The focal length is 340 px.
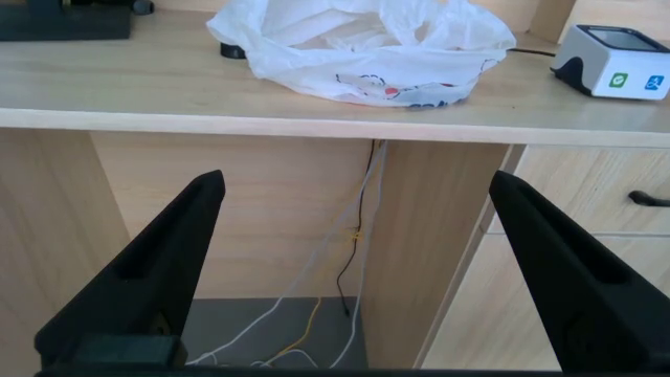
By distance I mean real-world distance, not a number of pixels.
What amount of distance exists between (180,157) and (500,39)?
2.505 ft

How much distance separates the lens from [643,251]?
521 millimetres

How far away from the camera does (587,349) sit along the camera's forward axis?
80mm

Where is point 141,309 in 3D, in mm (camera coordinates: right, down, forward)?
(-40, 24, 71)

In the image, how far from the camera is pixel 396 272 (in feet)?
2.583

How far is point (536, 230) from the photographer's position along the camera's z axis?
10.1 cm

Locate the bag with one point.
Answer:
[361, 47]

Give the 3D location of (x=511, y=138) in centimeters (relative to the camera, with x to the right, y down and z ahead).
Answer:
(19.2, -5.9, 36.5)

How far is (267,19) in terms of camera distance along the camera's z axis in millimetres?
403

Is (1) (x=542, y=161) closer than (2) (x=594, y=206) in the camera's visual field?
Yes

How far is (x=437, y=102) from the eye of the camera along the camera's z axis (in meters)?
0.380

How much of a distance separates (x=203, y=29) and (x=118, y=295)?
1.991ft

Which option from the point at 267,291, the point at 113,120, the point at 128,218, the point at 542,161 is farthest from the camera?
the point at 267,291

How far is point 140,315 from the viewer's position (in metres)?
0.070

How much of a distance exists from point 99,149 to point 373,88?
79.0 cm

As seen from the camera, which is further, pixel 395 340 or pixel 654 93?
pixel 395 340

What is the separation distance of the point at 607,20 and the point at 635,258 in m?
0.451

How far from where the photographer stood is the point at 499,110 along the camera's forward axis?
390 millimetres
